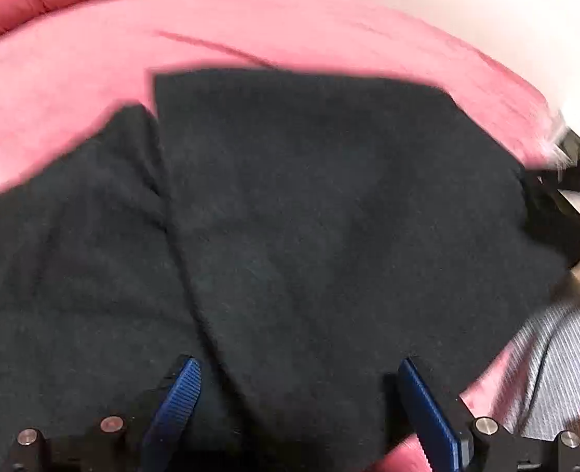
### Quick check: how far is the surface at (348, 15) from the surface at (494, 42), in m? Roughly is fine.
About 1.26 m, straight-line.

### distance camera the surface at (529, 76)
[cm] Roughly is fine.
Depth: 124 cm.

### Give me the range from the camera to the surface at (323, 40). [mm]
The camera is 468 mm from the surface at (323, 40).

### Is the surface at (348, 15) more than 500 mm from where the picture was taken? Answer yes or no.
yes

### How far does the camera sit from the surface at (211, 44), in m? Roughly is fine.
Around 0.38 m.

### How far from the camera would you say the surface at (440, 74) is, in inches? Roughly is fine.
Depth: 20 in.

